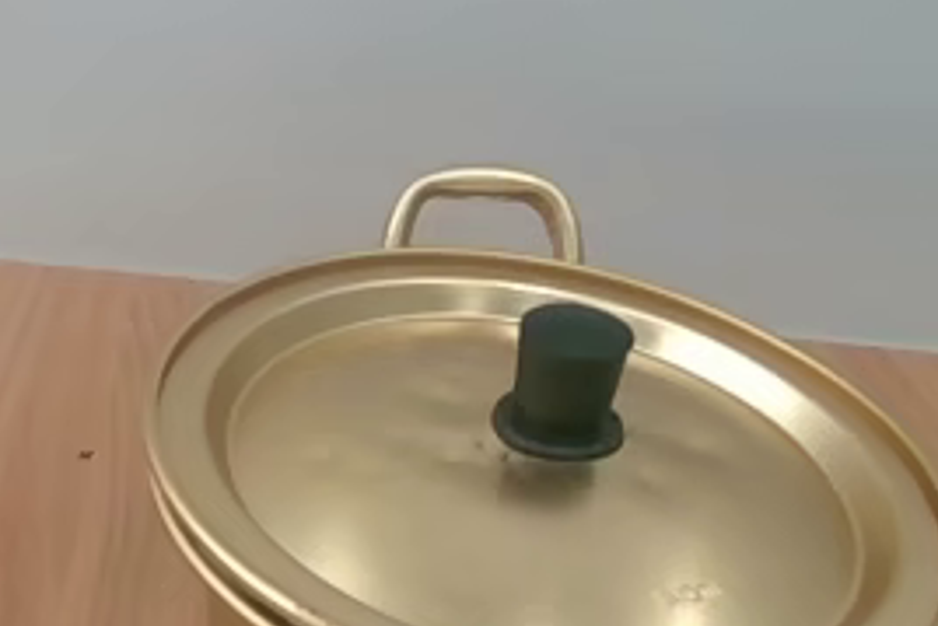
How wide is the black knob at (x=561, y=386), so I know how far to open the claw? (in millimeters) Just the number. 21
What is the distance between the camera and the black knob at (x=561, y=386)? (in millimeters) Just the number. 269
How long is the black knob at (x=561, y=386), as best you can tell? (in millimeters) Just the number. 33
